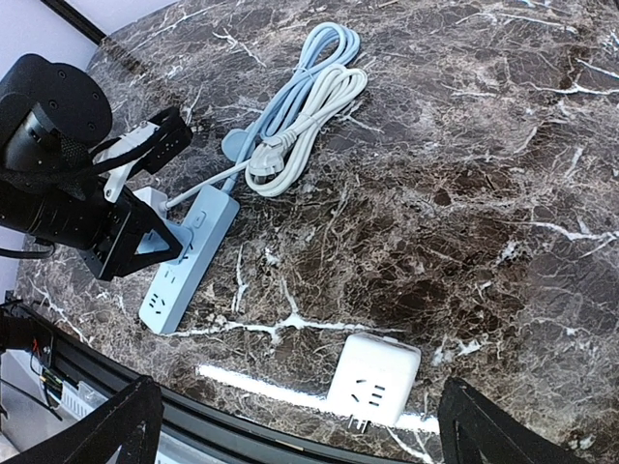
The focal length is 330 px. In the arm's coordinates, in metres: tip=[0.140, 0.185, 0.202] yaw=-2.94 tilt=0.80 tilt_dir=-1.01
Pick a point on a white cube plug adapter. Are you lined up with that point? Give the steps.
White cube plug adapter: at (377, 369)
Where the gripper would land, going straight down: (370, 358)
Gap right in the picture ≈ 0.005 m
Gap up in the picture ≈ -0.007 m
Picture right, in the arm's axes = (cos(yaw), sin(yaw)) = (cos(-2.94), sin(-2.94)) = (-0.980, -0.200)
Picture up, in the arm's axes = (-sin(yaw), cos(yaw)) = (0.200, -0.980)
Move = gap right × picture right + gap up × picture up = 0.005 × (-0.980, -0.200) + (-0.007) × (0.200, -0.980) = (-0.006, 0.006) m
Goal = tip + move = (0.140, 0.185) + (-0.006, 0.006) = (0.134, 0.191) m
Distance to move = √((-0.006)² + 0.006²) = 0.008 m
Lined up (within 0.02 m)? 0.008 < 0.02, so yes
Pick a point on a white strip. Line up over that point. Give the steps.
White strip: at (409, 420)
Where the gripper would land, going straight down: (370, 358)
Gap right in the picture ≈ 0.026 m
Gap up in the picture ≈ -0.063 m
Picture right, in the arm's axes = (cos(yaw), sin(yaw)) = (cos(-2.94), sin(-2.94)) = (-0.980, -0.200)
Picture up, in the arm's axes = (-sin(yaw), cos(yaw)) = (0.200, -0.980)
Move = gap right × picture right + gap up × picture up = 0.026 × (-0.980, -0.200) + (-0.063) × (0.200, -0.980) = (-0.038, 0.057) m
Goal = tip + move = (0.140, 0.185) + (-0.038, 0.057) = (0.102, 0.242) m
Distance to move = √((-0.038)² + 0.057²) = 0.069 m
Already lined up (within 0.02 m)? 0.069 ≥ 0.02, so no
